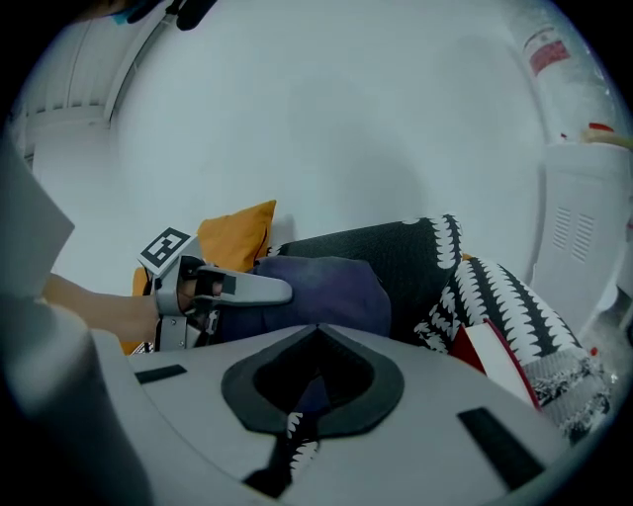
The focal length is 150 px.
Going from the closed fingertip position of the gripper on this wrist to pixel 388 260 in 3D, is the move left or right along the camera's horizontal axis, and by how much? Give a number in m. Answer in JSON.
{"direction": "right", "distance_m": 0.179}

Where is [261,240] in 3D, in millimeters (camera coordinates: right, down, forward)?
(-143, -27, 361)

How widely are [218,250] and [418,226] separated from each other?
1.718 ft

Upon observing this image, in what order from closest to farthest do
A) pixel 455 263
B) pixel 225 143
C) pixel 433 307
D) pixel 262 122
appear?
pixel 455 263 < pixel 433 307 < pixel 262 122 < pixel 225 143

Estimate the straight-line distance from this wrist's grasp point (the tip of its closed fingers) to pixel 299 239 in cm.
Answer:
37.9

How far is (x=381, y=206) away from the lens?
1.224 feet

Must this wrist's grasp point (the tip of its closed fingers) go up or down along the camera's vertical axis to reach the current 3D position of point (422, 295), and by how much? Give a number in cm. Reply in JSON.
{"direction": "down", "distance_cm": 5.8}

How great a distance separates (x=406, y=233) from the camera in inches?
13.24

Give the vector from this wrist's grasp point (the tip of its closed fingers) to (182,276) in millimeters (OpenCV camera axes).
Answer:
(-147, -25, 27)

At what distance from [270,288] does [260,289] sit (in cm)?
1.1

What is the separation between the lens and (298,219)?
0.45m

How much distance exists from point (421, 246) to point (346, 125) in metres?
0.36

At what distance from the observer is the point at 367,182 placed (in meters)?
0.36

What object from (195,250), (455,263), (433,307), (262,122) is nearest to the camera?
(195,250)

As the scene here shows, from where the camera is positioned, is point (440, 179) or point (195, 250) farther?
point (440, 179)

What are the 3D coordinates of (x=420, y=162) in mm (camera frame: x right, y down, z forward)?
(260, -226, 303)

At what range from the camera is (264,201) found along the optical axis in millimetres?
451

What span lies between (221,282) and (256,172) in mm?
409

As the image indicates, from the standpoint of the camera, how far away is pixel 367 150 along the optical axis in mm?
330

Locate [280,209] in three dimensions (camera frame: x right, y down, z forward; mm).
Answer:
(-119, -133, 450)

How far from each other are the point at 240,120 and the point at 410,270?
2.223 ft

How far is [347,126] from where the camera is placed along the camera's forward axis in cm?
31.8

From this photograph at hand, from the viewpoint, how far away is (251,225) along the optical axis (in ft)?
1.15

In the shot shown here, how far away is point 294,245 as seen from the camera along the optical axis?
44.9 cm

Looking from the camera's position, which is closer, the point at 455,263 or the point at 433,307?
the point at 455,263

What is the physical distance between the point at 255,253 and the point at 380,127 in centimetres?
44.7
